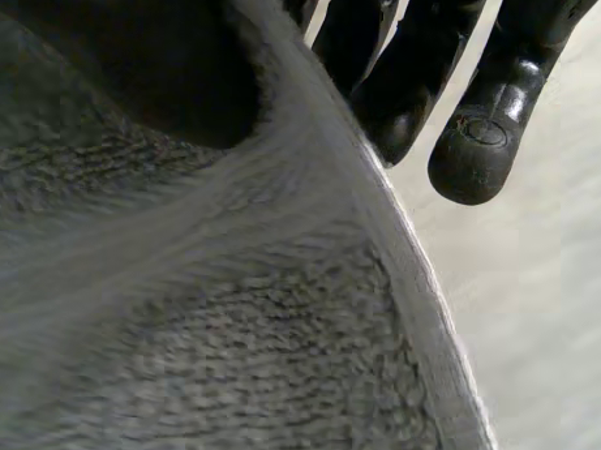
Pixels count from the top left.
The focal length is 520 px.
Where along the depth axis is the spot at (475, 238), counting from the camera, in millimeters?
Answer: The camera is 569 mm from the spot at (475, 238).
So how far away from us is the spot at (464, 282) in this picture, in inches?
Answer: I'd estimate 22.1 in.
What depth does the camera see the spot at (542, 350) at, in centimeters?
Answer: The spot at (542, 350) sits about 54.8 cm away.
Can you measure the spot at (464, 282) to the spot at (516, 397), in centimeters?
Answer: ~13.0 cm
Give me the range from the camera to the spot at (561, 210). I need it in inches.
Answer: It's 22.4 in away.
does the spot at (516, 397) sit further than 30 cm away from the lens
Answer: yes
